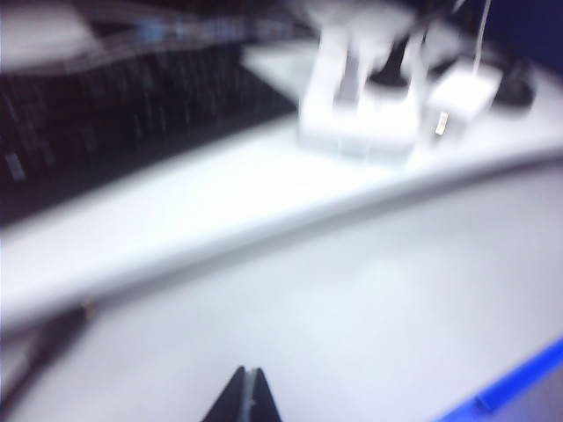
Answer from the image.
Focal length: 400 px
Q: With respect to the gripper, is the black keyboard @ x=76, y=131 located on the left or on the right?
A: That's left.
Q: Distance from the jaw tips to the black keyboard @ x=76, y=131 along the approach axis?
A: About 17.7 centimeters, forward only.
